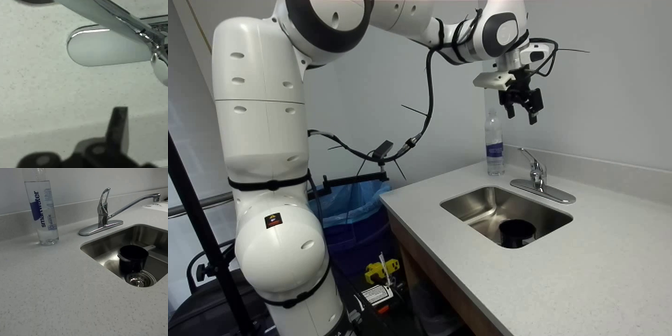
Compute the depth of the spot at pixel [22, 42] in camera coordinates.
44.6 centimeters.

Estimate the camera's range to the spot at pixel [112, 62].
44.9 centimeters.

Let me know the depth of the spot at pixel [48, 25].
43.0 centimeters.

